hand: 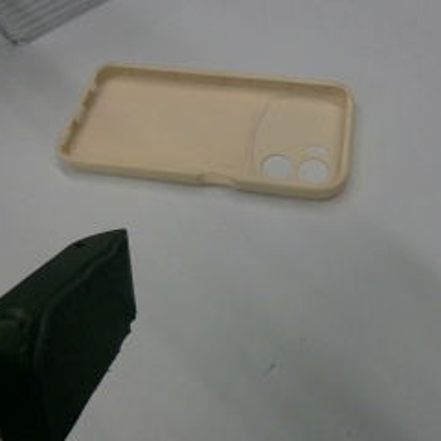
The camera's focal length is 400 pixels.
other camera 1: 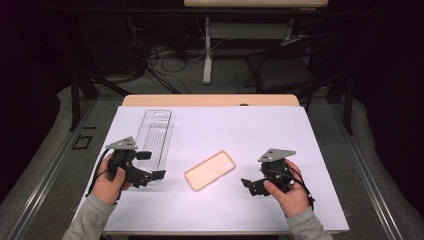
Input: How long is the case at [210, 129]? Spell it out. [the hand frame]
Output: seventeen centimetres
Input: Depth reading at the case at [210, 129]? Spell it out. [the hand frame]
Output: twenty-four centimetres
